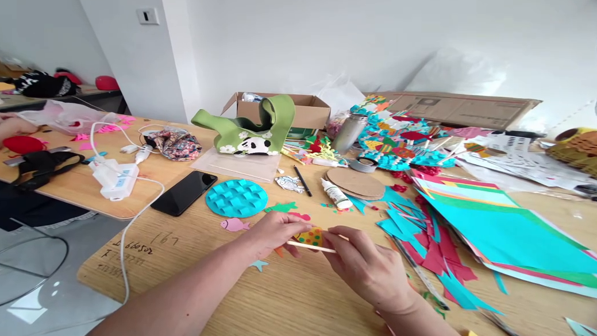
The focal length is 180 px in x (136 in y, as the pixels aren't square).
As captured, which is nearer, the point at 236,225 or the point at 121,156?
the point at 236,225

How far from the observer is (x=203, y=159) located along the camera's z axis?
515 millimetres

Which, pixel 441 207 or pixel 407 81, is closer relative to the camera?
pixel 441 207

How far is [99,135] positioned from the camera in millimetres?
519

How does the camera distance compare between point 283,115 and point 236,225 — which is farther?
point 283,115

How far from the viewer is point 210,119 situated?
0.402 meters

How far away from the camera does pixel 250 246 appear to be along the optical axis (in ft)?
0.771

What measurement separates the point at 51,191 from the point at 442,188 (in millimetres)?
1005

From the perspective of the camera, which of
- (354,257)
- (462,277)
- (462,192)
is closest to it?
(354,257)

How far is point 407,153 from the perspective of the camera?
651mm

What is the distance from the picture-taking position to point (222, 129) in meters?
0.404

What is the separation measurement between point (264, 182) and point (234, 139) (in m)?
0.182

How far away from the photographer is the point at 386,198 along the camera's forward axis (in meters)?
0.541

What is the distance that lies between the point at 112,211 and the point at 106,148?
0.380 metres

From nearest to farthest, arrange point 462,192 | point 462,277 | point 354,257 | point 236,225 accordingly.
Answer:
point 354,257
point 236,225
point 462,277
point 462,192

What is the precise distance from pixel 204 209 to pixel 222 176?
137mm

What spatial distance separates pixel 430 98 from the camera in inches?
36.27

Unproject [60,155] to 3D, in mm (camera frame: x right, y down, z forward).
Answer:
(-678, -47, 339)

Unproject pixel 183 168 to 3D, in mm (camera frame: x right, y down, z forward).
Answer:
(-333, 2, 453)

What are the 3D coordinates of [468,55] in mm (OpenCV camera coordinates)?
(587, -549, 876)

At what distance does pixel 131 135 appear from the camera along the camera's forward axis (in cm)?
58.2

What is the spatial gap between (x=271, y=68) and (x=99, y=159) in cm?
130.5

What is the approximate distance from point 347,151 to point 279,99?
408 mm
